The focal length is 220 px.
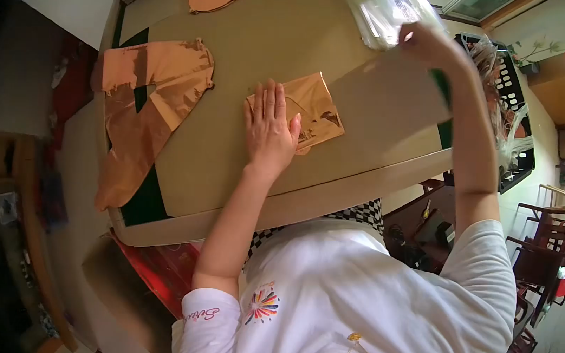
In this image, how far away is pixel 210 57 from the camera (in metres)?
0.358

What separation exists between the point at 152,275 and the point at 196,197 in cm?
28.1

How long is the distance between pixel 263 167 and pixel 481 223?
1.060 feet

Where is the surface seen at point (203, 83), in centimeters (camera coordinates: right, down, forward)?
(-15.1, -17.2, 35.9)

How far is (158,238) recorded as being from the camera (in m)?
0.378

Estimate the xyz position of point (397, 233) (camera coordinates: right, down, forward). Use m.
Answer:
(0.430, 0.221, 0.715)

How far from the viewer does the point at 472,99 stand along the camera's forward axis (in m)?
0.184

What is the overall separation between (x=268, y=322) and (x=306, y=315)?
0.049 meters

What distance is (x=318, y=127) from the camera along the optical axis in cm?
37.3

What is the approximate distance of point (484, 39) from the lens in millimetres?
286

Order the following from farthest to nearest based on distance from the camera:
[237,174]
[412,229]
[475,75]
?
1. [412,229]
2. [237,174]
3. [475,75]

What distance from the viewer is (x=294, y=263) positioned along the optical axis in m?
0.331

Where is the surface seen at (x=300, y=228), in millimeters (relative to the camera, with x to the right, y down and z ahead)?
(41, 119, 485)

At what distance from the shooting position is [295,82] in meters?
0.361

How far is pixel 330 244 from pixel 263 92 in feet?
0.970

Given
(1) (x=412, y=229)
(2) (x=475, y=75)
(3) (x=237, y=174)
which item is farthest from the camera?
(1) (x=412, y=229)

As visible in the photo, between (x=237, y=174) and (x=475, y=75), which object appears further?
(x=237, y=174)

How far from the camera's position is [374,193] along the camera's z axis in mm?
454

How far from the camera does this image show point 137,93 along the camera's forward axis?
14.32 inches

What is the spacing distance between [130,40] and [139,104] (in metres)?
0.199

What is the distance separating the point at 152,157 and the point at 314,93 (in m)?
0.334

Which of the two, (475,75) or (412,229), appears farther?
(412,229)
